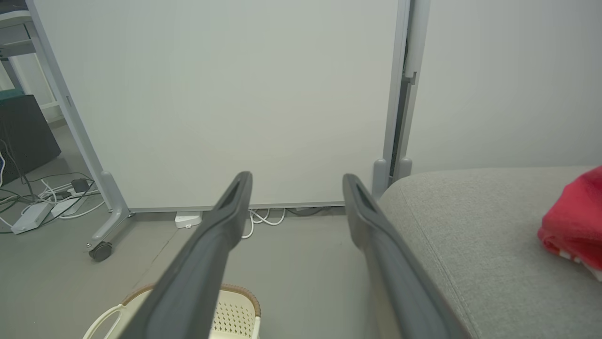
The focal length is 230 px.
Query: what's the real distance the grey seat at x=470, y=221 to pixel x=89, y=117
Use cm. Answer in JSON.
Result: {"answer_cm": 102.2}
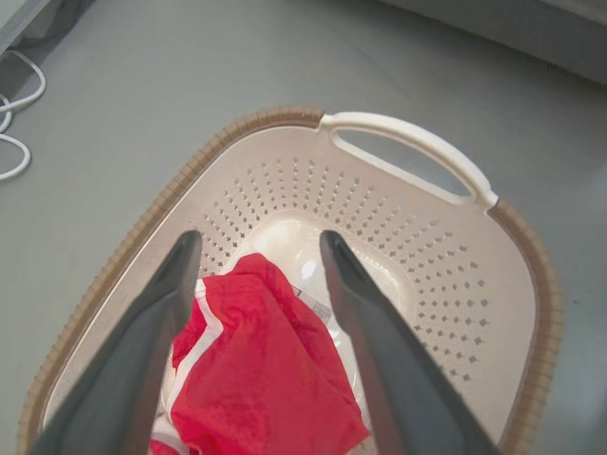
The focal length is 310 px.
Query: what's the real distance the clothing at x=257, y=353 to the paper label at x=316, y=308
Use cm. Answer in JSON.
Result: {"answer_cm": 8.5}
